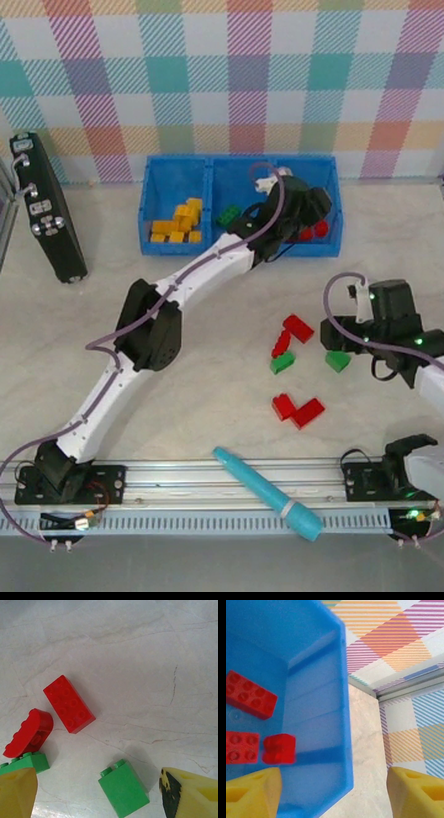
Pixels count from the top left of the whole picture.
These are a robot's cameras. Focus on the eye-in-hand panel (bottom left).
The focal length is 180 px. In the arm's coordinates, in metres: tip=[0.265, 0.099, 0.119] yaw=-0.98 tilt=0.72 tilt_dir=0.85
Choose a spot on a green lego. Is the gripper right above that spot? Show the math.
Green lego: at (124, 791)
Spot straight below the gripper: (115, 765)
Offset right in the picture ≈ 0.007 m
Offset up in the picture ≈ -0.022 m
Picture right, in the arm's axes = (cos(yaw), sin(yaw)) = (cos(-0.98), sin(-0.98)) = (0.557, -0.830)
Picture up, in the arm's axes = (-sin(yaw), cos(yaw)) = (0.830, 0.557)
Move = offset right · picture right + offset up · picture up = 0.007 · (0.557, -0.830) + (-0.022) · (0.830, 0.557) = (-0.014, -0.018) m
Target = tip + move = (0.265, 0.099) + (-0.014, -0.018) = (0.251, 0.081) m
Distance to move = √((-0.014)² + (-0.018)²) = 0.023 m
Lined up (within 0.02 m)? 0.023 ≥ 0.02, so no
